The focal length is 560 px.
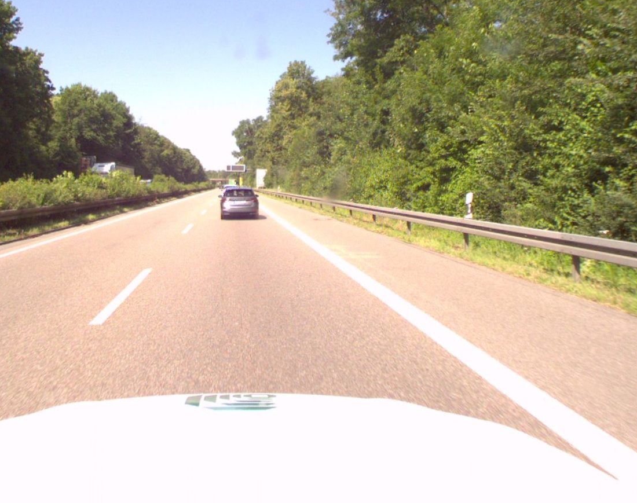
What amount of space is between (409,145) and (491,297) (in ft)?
57.9

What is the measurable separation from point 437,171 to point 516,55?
18.1 ft

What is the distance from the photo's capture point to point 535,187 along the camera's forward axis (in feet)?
43.1

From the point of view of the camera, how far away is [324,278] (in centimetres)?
915

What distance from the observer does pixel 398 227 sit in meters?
19.1

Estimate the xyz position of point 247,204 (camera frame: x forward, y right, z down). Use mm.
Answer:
(23309, -3101, -1969)

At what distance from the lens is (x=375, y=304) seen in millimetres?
7339

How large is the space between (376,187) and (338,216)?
382cm

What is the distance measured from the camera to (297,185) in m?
56.3

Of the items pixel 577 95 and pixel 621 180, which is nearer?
pixel 621 180

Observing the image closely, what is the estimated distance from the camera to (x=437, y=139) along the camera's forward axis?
21.1 metres

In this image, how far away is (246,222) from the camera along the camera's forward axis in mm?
22397

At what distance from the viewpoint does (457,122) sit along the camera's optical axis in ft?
69.7

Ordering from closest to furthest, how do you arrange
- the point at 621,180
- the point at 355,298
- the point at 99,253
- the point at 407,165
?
1. the point at 355,298
2. the point at 621,180
3. the point at 99,253
4. the point at 407,165

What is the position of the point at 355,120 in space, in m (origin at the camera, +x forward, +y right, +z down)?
(36.44, 2.18, -8.42)

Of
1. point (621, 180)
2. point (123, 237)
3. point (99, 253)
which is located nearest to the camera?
point (621, 180)

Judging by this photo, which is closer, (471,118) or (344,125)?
(471,118)

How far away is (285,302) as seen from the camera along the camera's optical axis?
728 centimetres

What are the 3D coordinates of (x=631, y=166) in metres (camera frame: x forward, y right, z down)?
(11.42, 5.64, -1.63)

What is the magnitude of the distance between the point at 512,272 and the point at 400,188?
13.7 metres

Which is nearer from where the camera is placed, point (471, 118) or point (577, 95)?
point (577, 95)

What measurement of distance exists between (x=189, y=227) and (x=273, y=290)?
12.6 m

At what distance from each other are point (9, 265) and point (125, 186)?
25295 millimetres
